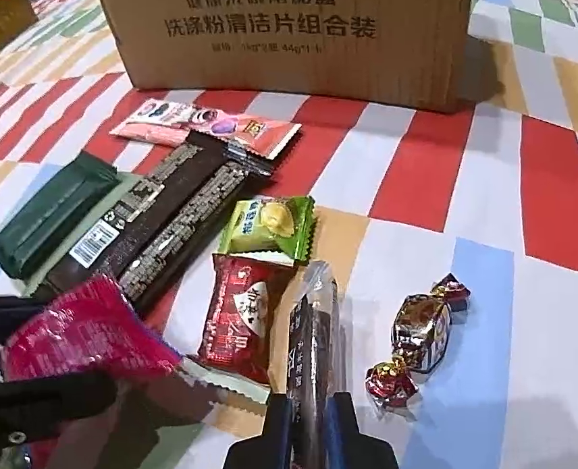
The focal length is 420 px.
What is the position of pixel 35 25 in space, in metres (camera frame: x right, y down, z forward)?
(-0.465, -0.404, 0.595)

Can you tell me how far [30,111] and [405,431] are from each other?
40.9cm

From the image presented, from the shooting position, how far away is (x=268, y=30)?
22.7 centimetres

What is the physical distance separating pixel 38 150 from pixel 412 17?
28.2cm

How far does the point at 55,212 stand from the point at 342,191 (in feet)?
0.542

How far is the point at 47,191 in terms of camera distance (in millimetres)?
233

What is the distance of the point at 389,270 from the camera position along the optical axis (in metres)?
0.173

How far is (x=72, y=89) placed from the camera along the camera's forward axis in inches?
13.47

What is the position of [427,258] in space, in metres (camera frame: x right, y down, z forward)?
(0.060, 0.010, 0.175)

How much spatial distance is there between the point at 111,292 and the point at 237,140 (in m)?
0.118

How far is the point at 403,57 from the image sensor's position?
0.213 m

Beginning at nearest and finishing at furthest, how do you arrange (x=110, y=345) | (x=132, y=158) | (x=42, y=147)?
(x=110, y=345) → (x=132, y=158) → (x=42, y=147)

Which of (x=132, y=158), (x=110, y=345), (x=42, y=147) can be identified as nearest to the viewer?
(x=110, y=345)

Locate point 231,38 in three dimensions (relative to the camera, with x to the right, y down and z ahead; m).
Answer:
(-0.036, -0.124, 0.239)

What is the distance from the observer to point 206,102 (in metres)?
0.272

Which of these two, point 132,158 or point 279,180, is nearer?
point 279,180

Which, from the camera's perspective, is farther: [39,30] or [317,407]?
[39,30]

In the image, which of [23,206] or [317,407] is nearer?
[317,407]

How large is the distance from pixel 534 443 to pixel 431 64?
194mm

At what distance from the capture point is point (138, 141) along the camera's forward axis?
0.261 meters

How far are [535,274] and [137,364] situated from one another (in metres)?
0.166

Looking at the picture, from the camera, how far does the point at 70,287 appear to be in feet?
0.568

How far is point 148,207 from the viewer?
19.6 cm
